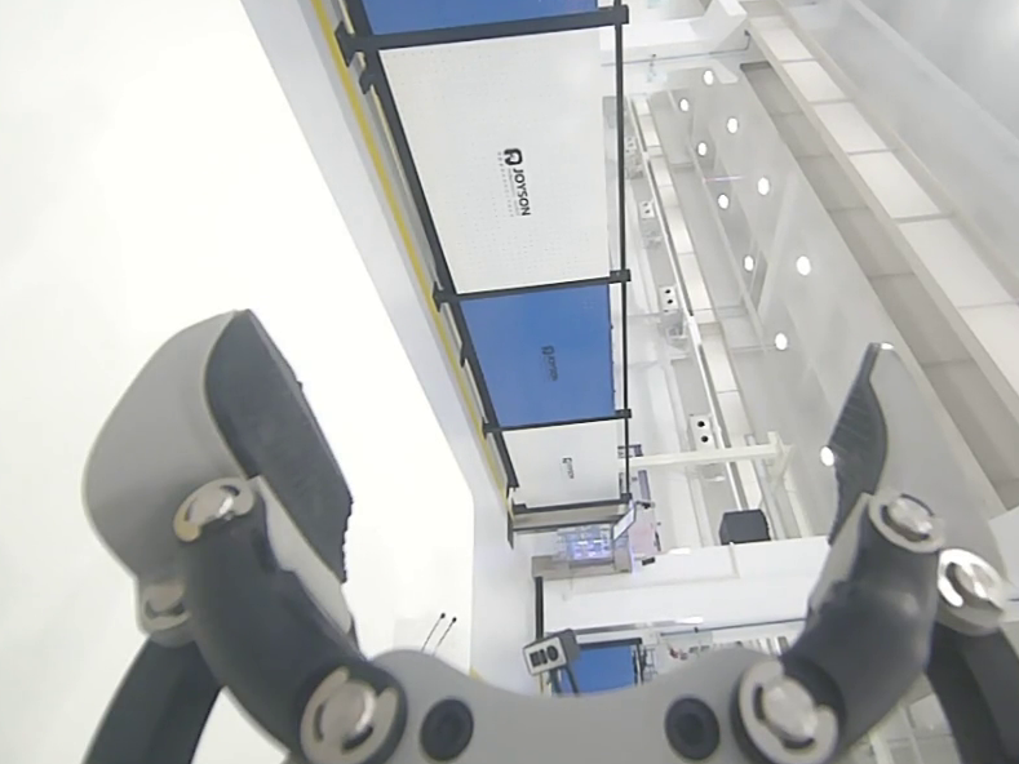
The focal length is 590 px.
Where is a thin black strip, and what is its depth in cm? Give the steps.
Location: (503, 29)
Edges: (346, 47), (628, 13)
Span in pixels = √((628 - 346)² + (47 - 13)²) = 284 px
Real span ≈ 101.2 cm
Distance = focal length × real span / span in pixels = 590 × 101.2 / 284 = 210.2 cm
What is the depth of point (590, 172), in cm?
240.0
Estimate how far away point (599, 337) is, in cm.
310.8
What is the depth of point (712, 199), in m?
6.258
